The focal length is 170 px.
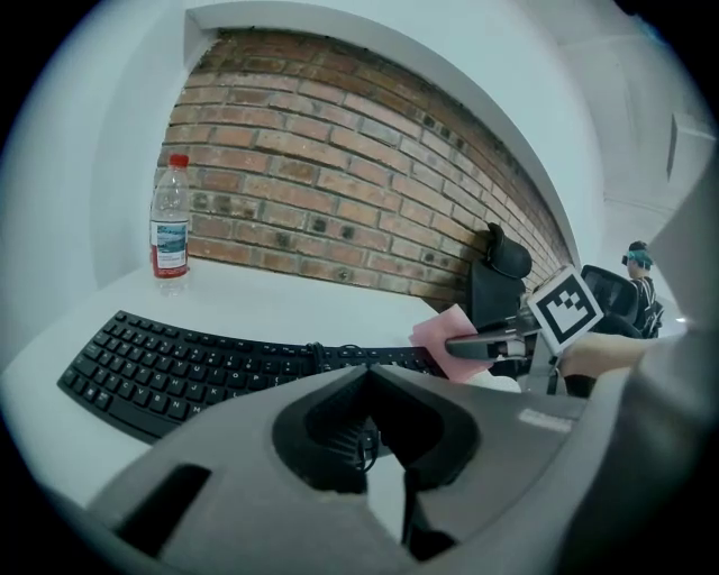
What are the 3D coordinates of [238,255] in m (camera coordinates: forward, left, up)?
(0.386, 0.333, 0.078)

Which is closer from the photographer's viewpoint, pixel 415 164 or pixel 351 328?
pixel 351 328

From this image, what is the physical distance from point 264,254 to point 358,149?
0.371 meters

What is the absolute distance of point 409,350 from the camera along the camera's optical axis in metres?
0.235

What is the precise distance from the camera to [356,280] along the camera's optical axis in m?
0.510

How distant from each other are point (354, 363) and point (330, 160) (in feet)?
1.481

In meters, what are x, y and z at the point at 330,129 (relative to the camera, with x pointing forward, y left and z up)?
(0.334, 0.084, 0.393)

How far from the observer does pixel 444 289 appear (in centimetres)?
62.7

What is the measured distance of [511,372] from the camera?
0.554 ft

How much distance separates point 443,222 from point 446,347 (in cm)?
44.6

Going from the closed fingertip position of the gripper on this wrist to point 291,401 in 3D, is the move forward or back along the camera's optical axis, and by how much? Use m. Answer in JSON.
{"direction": "back", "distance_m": 0.052}

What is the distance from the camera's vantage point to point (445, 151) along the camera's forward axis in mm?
427

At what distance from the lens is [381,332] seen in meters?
0.313

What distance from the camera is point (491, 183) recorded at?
51.4cm

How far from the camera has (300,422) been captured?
1.82 inches

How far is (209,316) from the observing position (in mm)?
201

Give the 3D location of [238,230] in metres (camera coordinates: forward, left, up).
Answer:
(0.365, 0.321, 0.139)

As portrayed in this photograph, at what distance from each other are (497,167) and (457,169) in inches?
9.39

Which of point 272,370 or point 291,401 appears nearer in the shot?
point 291,401

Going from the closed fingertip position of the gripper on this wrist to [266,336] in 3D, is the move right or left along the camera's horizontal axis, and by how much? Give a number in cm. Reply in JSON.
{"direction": "left", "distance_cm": 14.5}

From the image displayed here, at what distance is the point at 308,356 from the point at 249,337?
98 mm

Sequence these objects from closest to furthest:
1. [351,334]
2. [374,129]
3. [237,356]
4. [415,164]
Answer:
[237,356]
[351,334]
[374,129]
[415,164]

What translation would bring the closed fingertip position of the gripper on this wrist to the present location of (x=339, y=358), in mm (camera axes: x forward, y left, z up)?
(76, 36, -33)

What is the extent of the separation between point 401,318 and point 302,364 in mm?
283

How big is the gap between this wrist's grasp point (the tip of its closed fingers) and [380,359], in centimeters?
9.9

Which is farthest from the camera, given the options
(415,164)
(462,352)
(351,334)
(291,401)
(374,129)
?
(415,164)

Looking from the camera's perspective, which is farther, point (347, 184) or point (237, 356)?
point (347, 184)
